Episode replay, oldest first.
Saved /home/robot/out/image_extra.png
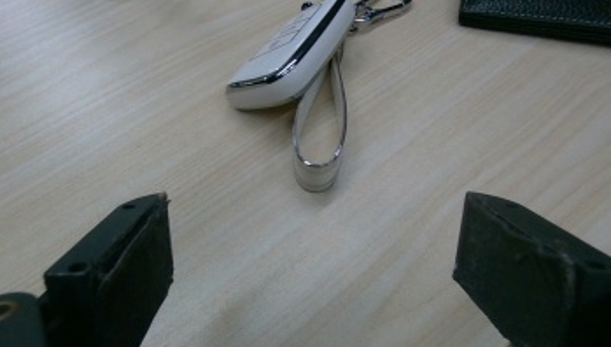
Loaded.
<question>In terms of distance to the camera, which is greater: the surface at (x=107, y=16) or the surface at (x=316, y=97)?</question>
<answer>surface at (x=107, y=16)</answer>
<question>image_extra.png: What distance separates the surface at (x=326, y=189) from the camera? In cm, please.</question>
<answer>15.1</answer>
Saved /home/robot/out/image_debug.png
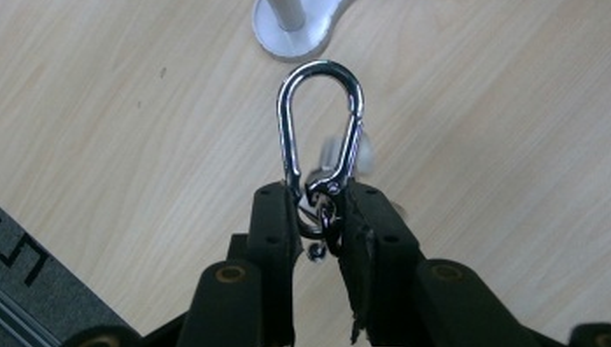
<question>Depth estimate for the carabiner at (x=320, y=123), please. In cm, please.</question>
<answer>29.5</answer>
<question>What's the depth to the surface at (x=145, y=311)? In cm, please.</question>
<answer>31.6</answer>
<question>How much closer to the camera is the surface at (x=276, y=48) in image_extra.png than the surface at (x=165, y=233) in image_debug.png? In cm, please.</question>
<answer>14.4</answer>
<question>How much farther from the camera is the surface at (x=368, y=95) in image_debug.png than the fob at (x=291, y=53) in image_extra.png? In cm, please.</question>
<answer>13.5</answer>
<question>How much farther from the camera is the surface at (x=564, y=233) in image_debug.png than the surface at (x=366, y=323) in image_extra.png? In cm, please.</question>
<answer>15.8</answer>
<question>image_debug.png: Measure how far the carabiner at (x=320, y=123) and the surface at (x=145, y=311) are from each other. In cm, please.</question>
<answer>21.7</answer>
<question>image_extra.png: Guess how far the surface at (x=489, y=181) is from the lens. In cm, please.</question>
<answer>15.2</answer>
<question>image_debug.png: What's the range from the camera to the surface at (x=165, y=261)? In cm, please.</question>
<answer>31.2</answer>
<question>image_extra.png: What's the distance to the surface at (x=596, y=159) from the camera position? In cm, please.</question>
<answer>15.6</answer>
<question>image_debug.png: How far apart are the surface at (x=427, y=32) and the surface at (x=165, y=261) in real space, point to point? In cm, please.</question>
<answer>27.4</answer>
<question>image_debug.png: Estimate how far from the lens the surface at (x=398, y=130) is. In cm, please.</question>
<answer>28.9</answer>
